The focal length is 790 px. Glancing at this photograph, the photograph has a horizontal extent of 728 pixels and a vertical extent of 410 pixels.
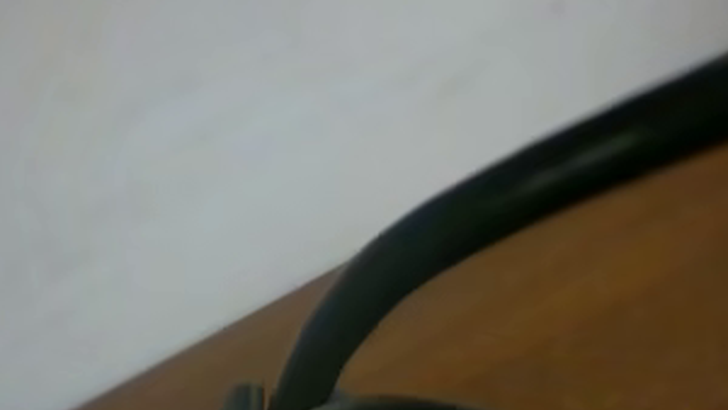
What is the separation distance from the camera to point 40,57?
450 millimetres

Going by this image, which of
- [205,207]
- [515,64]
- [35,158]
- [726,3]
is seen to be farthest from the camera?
[726,3]

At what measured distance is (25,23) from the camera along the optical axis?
43.7 centimetres

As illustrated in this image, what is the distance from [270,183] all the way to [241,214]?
0.104 ft

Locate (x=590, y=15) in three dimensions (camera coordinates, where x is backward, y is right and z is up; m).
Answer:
(-0.591, 0.167, 0.142)

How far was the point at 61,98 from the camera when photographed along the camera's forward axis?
46.8 cm

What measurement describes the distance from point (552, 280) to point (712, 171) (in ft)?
0.473

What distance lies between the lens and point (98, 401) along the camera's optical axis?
59.2 centimetres

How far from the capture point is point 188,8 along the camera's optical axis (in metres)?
0.470

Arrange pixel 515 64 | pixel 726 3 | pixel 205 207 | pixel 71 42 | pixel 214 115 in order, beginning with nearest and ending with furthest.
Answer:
1. pixel 71 42
2. pixel 214 115
3. pixel 205 207
4. pixel 515 64
5. pixel 726 3

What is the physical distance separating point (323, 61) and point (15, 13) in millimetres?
197

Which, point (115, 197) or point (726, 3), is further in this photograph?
point (726, 3)

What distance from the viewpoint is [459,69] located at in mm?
570

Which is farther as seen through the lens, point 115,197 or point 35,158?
point 115,197

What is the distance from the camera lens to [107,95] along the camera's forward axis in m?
0.479

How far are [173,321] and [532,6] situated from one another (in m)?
0.351

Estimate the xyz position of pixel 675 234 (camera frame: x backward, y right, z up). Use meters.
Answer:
(-0.546, 0.207, -0.018)

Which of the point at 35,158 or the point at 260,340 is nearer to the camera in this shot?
the point at 35,158

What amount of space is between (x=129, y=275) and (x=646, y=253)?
0.354 m

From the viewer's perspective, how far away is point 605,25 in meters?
0.601

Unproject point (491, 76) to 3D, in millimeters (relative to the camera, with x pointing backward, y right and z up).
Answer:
(-585, 93, 96)

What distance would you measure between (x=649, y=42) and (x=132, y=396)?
480mm

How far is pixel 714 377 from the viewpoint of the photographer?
466 millimetres
